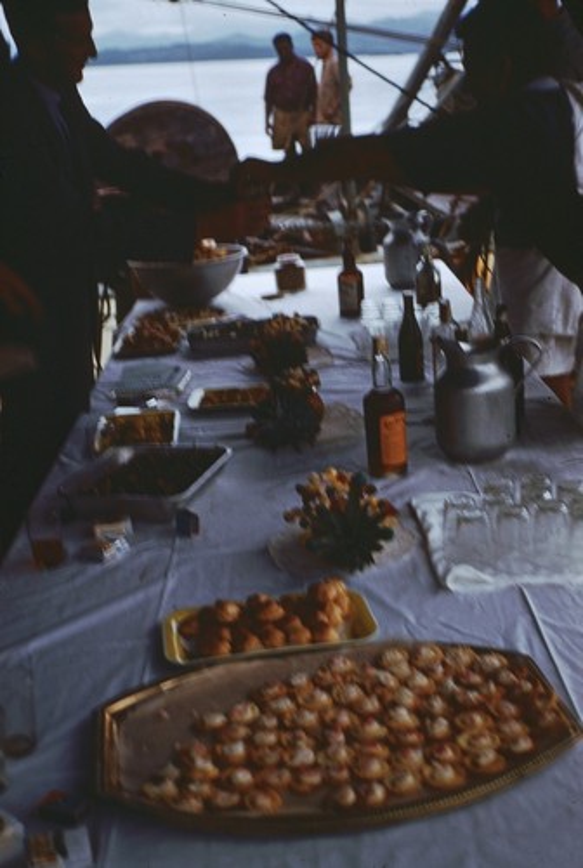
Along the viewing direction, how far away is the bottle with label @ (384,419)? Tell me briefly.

9.7 ft or so.

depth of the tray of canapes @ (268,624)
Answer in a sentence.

I'd estimate 7.8 ft.

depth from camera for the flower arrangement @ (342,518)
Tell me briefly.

About 8.6 ft.

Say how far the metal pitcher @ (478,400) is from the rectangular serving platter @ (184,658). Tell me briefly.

roughly 3.0 ft

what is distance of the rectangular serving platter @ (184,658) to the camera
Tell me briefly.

Somewhere near 7.7 ft.

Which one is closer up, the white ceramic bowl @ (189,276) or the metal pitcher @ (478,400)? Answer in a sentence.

The nearer one is the metal pitcher.

